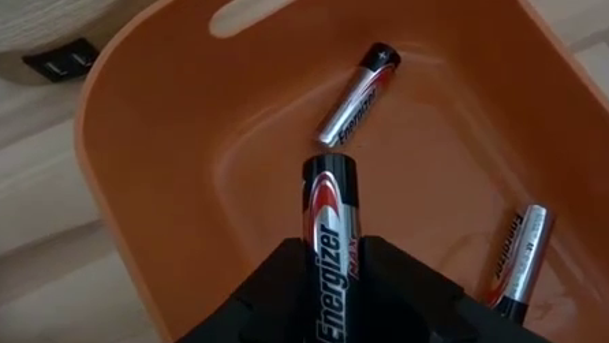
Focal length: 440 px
Prompt: Where should a robot be, left or right of the orange tray near (493, 134), to push it away from the side edge of the picture it's nearest? Return JSON.
Response: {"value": "right"}

Prompt: If you ran a tape measure from the lens to each object, which of the black battery near (335, 339) or the silvery battery near (381, 62) would give the larger reading? Return JSON.
Response: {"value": "the silvery battery"}

Prompt: First claim: the black battery near (335, 339) is not nearer the camera than the silvery battery near (381, 62). Second claim: the silvery battery near (381, 62) is not nearer the camera than the black battery near (335, 339). Which is mistaken, the second claim or the first claim? Return JSON.
Response: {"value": "the first claim"}

Prompt: Should the operator aim the camera further left or right to push the orange tray near (493, 134) out of the frame sooner? Return JSON.
Response: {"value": "left"}

